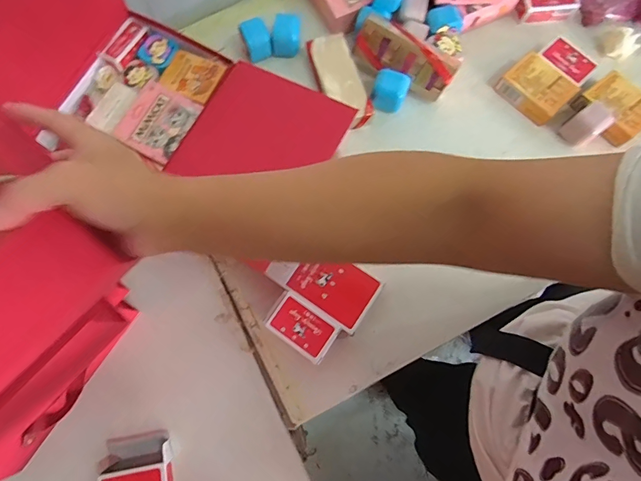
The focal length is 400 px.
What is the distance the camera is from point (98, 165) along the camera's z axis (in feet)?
0.72

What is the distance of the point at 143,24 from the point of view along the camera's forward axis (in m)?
0.63

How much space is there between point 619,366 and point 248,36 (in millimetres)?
660

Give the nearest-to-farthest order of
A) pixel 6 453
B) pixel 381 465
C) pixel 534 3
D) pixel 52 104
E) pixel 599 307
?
pixel 599 307 < pixel 6 453 < pixel 52 104 < pixel 534 3 < pixel 381 465

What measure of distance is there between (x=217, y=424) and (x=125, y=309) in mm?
219

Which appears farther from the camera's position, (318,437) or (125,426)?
(318,437)

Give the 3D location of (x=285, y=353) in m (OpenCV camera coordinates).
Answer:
(-0.053, 0.166, 0.586)

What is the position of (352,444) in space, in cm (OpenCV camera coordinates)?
(9.6, 62.5, 123.0)

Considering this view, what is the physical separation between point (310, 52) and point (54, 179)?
1.835 feet

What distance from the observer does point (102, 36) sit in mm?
614

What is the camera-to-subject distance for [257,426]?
562 millimetres

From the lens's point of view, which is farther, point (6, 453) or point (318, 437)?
point (318, 437)

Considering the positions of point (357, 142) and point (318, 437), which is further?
point (318, 437)

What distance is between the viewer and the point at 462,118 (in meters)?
0.69

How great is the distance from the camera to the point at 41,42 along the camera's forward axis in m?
0.56

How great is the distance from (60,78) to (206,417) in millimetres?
565

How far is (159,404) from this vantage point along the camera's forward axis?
56.9 centimetres

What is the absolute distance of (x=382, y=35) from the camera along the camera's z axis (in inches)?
24.80

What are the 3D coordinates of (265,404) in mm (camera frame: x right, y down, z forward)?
(-81, 235, 570)

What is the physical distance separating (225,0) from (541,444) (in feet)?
2.57

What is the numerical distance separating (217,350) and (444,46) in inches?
23.55

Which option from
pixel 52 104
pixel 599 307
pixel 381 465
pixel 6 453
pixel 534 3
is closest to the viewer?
pixel 599 307

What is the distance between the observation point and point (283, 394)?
1.876ft
